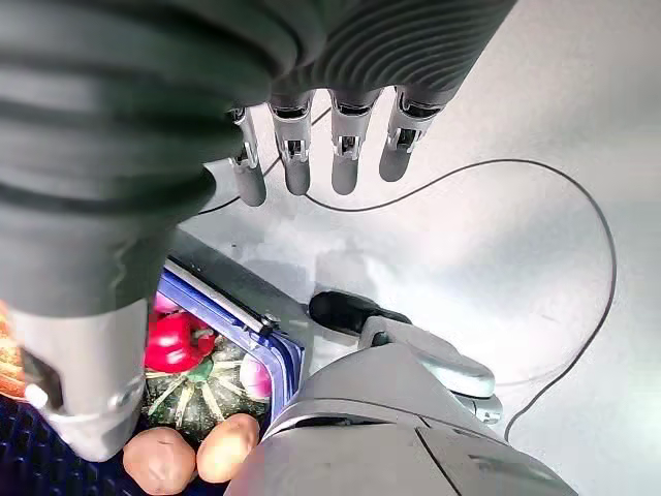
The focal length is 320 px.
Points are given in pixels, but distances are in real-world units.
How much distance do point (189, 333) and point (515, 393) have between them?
56.4cm

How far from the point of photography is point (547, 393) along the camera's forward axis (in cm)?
57.5

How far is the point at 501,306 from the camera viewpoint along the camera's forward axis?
587mm

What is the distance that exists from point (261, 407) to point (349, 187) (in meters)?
0.352

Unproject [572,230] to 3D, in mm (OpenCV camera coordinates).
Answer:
(459, -56, 582)

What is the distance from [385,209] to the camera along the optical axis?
621 millimetres

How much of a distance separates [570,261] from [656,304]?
0.158 metres

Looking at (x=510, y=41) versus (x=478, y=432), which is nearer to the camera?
(x=478, y=432)

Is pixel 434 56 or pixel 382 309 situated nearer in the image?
pixel 434 56

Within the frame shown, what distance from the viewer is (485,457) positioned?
11.6cm

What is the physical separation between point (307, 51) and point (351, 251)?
1.858 feet

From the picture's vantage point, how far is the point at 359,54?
7.2 centimetres

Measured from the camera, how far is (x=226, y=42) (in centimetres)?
4.8

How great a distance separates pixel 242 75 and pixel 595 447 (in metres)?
0.796

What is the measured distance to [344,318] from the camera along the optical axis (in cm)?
58.4

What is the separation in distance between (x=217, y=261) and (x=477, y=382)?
0.491 metres

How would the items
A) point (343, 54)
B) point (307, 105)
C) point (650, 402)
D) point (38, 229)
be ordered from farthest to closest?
point (650, 402) → point (307, 105) → point (343, 54) → point (38, 229)

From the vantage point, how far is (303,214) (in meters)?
0.638

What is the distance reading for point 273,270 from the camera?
2.078ft

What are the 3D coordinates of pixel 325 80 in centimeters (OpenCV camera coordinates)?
(0.3, -4.4, 7.9)

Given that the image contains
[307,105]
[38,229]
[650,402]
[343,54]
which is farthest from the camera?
[650,402]

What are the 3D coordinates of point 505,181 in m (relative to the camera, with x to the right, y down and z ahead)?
(0.348, -0.148, 0.597)
